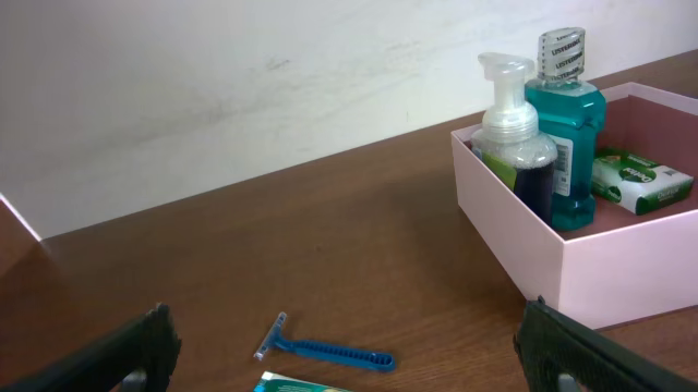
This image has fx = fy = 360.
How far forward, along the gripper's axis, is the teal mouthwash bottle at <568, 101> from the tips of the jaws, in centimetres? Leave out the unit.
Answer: 21.0
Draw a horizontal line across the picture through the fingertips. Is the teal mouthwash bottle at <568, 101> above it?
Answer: yes
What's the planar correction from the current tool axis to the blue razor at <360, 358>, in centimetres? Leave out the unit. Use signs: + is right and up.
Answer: +0.8, -15.9
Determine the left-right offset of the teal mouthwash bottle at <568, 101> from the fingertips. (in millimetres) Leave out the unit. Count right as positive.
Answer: +172
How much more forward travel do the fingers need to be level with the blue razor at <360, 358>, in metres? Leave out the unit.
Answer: 0.118
